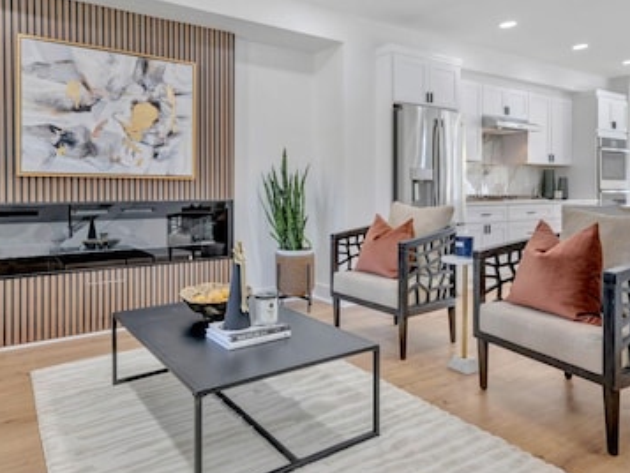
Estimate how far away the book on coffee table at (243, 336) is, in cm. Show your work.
Endpoints: (205, 332), (291, 335)
Real size: about 35.6 cm
Size in pixels = sqrt((291 - 205)^2 + (335 - 332)^2) = 86 px
Focal length: about 490 px
Depth = focal length * real size / size in pixels = 490 * 35.6 / 86 = 202.8 cm
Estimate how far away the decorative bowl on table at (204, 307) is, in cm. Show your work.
Endpoints: (179, 297), (228, 297)
Real size: about 22.0 cm
Size in pixels = 228 - 179 = 49 px
Depth = focal length * real size / size in pixels = 490 * 22.0 / 49 = 220.0 cm
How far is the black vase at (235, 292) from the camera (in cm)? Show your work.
Endpoints: (241, 264), (230, 331)
Real size: about 28.2 cm
Size in pixels = sqrt((241 - 230)^2 + (331 - 264)^2) = 68 px
Depth = focal length * real size / size in pixels = 490 * 28.2 / 68 = 203.2 cm
